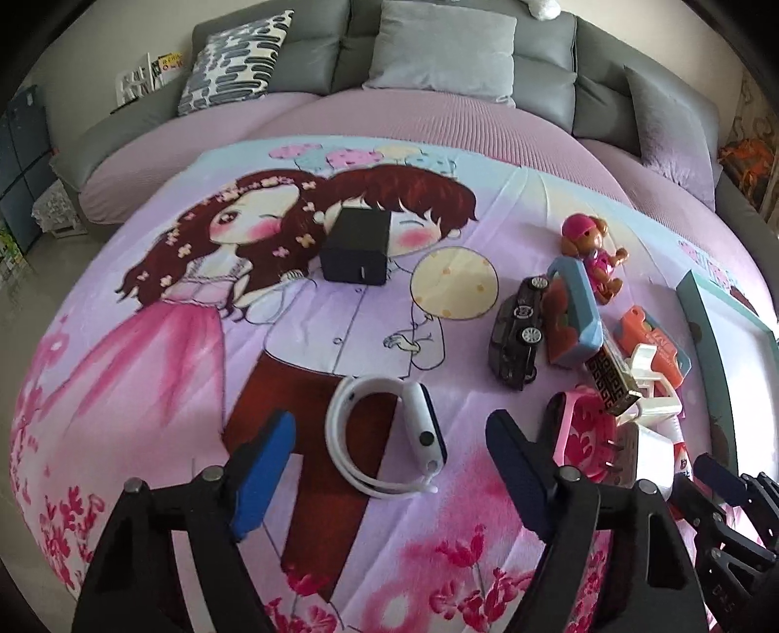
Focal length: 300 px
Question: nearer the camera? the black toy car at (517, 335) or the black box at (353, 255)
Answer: It looks like the black toy car is nearer.

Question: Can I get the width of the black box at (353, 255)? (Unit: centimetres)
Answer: About 3.9 centimetres, judging by the image.

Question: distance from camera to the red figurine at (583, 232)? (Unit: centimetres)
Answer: It's about 19.7 centimetres away.

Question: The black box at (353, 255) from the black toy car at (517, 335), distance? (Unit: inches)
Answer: Roughly 4.2 inches in a straight line.

